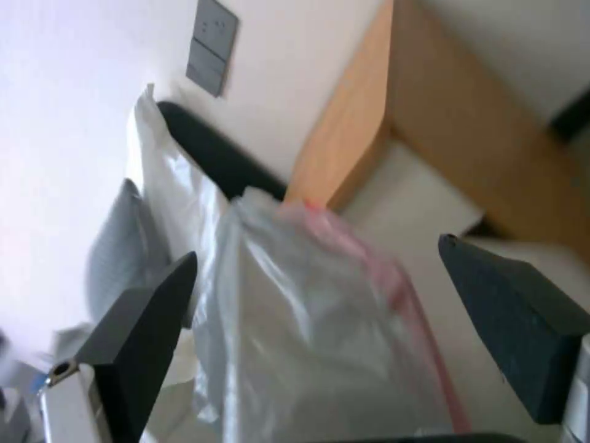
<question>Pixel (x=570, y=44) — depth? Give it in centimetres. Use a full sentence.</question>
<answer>In camera coordinates, pixel (x=570, y=44) has a depth of 52.3 centimetres.</answer>
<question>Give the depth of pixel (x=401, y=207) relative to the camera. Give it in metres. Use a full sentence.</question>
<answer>Measured from the camera, pixel (x=401, y=207) is 0.383 metres away.</answer>
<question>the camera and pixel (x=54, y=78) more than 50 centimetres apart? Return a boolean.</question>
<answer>true</answer>
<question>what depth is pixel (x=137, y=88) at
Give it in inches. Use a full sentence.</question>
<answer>Measured from the camera, pixel (x=137, y=88) is 31.3 inches away.</answer>
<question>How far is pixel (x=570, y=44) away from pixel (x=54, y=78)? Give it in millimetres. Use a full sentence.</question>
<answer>distance from pixel (x=570, y=44) to pixel (x=54, y=78) is roughly 1223 millimetres</answer>
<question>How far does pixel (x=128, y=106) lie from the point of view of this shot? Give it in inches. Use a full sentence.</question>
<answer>The depth of pixel (x=128, y=106) is 32.8 inches.</answer>
